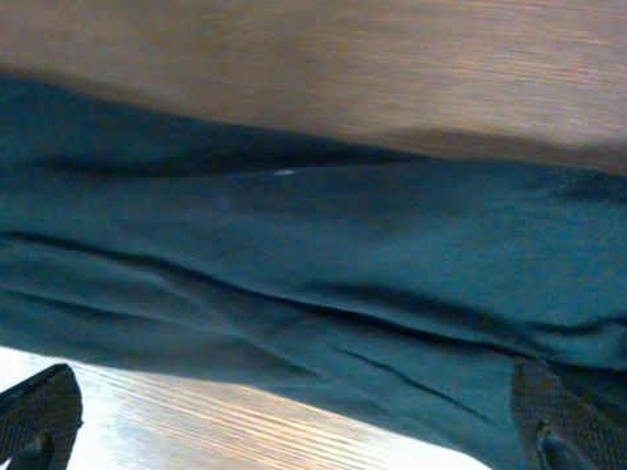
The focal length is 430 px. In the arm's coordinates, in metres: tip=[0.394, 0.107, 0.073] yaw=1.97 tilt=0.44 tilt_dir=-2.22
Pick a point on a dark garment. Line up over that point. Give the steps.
Dark garment: at (341, 274)
Where the gripper would land: (326, 309)
Gap right in the picture ≈ 0.006 m
Gap up in the picture ≈ 0.014 m
Picture right, in the arm's axes = (cos(yaw), sin(yaw)) = (cos(1.97), sin(1.97)) = (-0.389, 0.921)
Picture up, in the arm's axes = (-sin(yaw), cos(yaw)) = (-0.921, -0.389)
Move = gap right * picture right + gap up * picture up = 0.006 * (-0.389, 0.921) + 0.014 * (-0.921, -0.389) = (-0.015, 0.000) m
Goal = tip + move = (0.394, 0.107) + (-0.015, 0.000) = (0.379, 0.107) m
Length of the move = sqrt((-0.015)^2 + 0.000^2) = 0.015 m
Lined up before the move (within 0.02 m)? 0.015 < 0.02, so yes
